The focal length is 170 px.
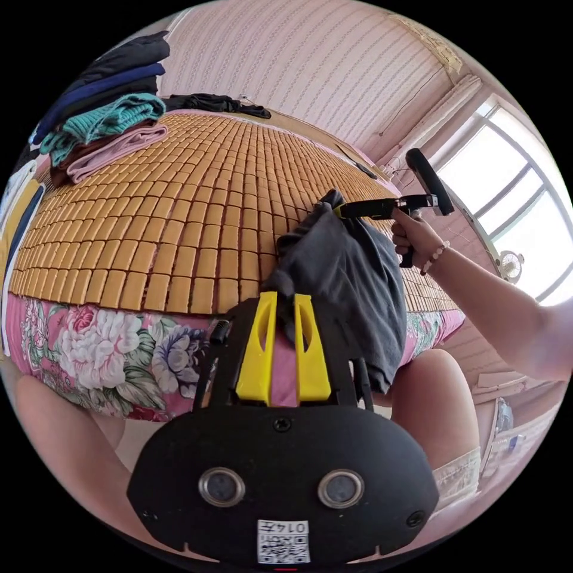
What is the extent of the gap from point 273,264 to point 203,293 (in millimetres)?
86

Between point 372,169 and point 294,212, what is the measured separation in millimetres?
1247

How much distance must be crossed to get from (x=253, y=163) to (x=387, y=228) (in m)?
0.403

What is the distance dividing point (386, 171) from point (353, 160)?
1.715 feet

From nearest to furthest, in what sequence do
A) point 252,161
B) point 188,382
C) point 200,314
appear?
point 188,382 < point 200,314 < point 252,161

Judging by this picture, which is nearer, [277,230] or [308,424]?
[308,424]

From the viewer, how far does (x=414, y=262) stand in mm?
238

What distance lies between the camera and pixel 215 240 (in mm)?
175

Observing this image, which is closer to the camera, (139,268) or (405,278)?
(139,268)

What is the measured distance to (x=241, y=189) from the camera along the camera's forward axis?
0.232 metres

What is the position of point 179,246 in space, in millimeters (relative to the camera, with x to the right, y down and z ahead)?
(-118, -49, 155)

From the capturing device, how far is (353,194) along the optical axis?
446 mm

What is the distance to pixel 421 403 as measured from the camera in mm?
198

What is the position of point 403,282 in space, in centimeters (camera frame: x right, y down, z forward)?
(25.3, -2.2, 32.0)

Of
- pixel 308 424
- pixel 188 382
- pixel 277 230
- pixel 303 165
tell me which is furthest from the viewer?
pixel 303 165

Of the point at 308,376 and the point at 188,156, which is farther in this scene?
the point at 188,156

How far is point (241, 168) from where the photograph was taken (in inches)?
10.49

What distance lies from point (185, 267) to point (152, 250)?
43 millimetres

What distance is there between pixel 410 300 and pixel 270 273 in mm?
309

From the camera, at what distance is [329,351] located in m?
0.078

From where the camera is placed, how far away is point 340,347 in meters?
0.080

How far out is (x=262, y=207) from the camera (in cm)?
22.9

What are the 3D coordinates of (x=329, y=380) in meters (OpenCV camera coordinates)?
(0.018, 0.038, 0.065)
